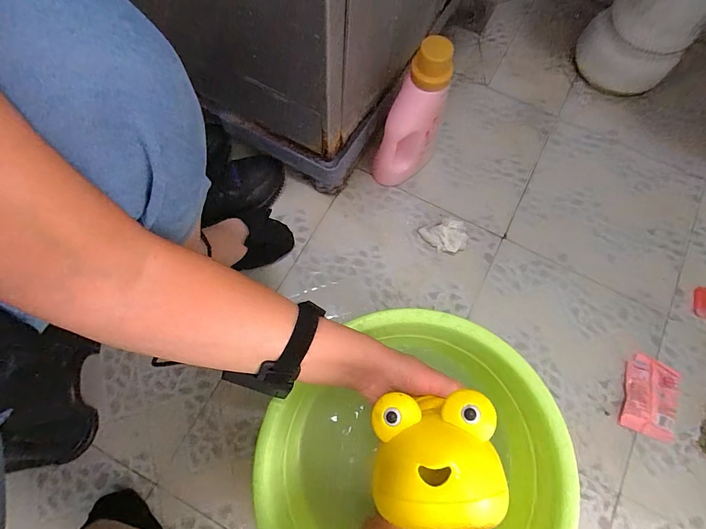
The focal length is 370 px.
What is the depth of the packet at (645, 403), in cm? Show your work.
Edges: (654, 358), (644, 435)
Physical size: about 11.9 cm
Size in pixels = sqrt((654 - 644)^2 + (435 - 358)^2) = 78 px
Distance = focal length * physical size / size in pixels = 370 * 11.9 / 78 = 56.4 cm
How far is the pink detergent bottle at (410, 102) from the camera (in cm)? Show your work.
Edges: (439, 34), (391, 187)
Physical size: about 25.7 cm
Size in pixels = sqrt((439 - 391)^2 + (187 - 34)^2) = 160 px
Distance = focal length * physical size / size in pixels = 370 * 25.7 / 160 = 59.4 cm
